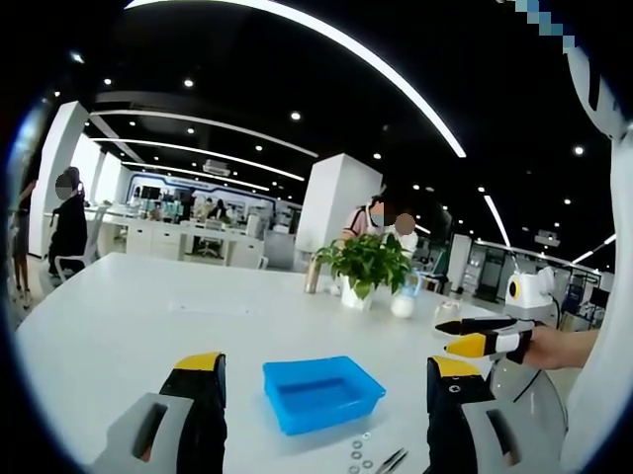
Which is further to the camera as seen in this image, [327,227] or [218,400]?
[327,227]

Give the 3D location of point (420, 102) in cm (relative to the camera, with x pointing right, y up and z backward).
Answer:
(78.0, 131.1, -127.4)

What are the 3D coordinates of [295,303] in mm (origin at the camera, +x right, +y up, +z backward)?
(-126, -177, -767)

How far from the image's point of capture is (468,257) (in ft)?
15.383

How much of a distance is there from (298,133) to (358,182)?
128.0 centimetres

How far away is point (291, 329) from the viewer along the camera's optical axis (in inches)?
21.83

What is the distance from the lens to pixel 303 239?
361.8cm

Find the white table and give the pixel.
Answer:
(149, 316)

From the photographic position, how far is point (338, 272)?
85.4cm

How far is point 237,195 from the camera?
16.593ft

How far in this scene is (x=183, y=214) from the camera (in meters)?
4.135

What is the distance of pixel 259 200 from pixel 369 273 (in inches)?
205.20

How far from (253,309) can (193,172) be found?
5574 millimetres

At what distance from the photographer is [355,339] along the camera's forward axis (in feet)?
1.887

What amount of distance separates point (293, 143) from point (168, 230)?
2.482 m

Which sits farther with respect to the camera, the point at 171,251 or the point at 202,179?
the point at 202,179

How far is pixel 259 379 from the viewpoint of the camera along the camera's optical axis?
0.317 meters

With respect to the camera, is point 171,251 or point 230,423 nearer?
point 230,423
